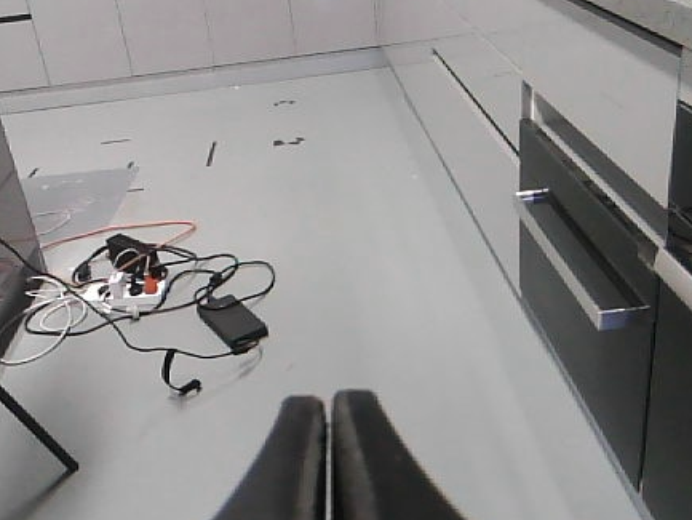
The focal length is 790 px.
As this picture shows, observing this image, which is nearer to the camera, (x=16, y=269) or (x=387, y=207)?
(x=16, y=269)

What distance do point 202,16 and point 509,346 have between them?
8.300ft

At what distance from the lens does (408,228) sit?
7.465 ft

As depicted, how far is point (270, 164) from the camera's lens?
9.331ft

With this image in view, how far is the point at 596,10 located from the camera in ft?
3.34

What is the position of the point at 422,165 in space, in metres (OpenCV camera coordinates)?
(0.260, -0.321, 2.684)

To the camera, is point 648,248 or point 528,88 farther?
point 528,88

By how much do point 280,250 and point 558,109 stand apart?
112.7 cm

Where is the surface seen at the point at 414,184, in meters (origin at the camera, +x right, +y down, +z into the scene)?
(0.221, -0.243, 2.553)

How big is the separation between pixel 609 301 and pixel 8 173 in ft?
5.13

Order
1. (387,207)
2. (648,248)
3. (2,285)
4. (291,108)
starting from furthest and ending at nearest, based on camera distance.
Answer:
(291,108)
(387,207)
(2,285)
(648,248)

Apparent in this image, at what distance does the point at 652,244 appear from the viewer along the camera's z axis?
3.113 ft

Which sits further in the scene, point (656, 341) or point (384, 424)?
point (656, 341)

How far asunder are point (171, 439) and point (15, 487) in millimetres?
295

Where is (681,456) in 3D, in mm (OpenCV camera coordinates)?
(414, 243, 1000)

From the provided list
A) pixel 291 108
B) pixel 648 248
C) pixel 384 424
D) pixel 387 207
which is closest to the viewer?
pixel 384 424

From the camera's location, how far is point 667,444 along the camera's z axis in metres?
1.04

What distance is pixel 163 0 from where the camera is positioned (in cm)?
358.1

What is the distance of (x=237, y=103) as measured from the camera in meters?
3.55

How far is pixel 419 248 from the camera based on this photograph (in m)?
2.16

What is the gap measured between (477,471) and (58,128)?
272.0 cm

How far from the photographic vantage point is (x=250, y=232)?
92.60 inches

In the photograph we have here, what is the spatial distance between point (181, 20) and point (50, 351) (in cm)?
220.3
